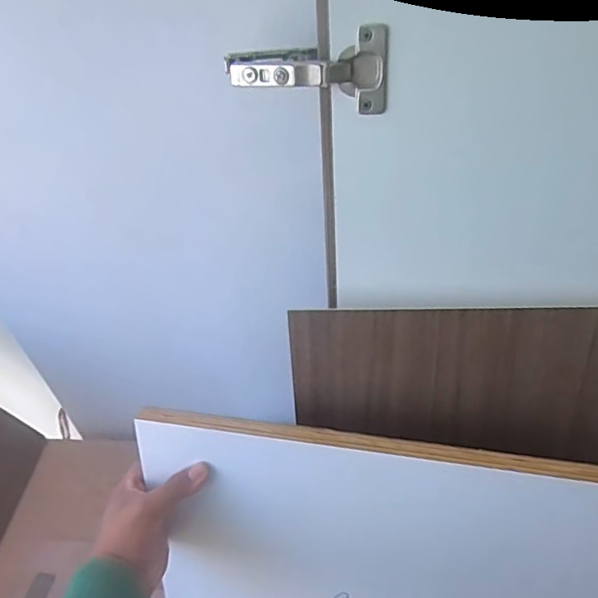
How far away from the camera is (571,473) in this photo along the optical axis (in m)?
0.447

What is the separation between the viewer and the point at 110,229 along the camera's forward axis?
771 mm

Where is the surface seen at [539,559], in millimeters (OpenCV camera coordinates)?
(248, 270, 575)

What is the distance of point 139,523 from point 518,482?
390 millimetres

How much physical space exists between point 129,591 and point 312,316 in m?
0.273

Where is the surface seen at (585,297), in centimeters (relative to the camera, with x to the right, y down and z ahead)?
(23.5, -0.1, 45.7)

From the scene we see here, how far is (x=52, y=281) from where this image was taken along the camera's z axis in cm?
81.0

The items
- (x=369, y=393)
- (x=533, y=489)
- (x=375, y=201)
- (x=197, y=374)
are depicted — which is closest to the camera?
(x=375, y=201)

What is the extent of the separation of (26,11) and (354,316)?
1.567 ft

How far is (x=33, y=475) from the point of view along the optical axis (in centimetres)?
89.1

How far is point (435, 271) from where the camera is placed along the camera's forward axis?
470mm

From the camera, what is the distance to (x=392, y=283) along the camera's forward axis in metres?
0.482

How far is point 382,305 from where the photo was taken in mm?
488

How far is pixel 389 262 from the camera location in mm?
477

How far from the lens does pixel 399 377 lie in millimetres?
508

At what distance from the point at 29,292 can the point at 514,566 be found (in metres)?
0.730

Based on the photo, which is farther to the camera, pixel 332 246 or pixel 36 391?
pixel 36 391

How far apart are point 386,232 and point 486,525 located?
360mm

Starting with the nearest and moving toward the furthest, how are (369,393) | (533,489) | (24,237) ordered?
1. (369,393)
2. (533,489)
3. (24,237)

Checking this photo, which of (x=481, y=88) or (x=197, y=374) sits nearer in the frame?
(x=481, y=88)

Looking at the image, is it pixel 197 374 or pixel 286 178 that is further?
pixel 197 374

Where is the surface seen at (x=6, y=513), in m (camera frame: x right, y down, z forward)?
(-0.452, 0.331, 0.859)

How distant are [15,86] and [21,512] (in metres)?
0.618
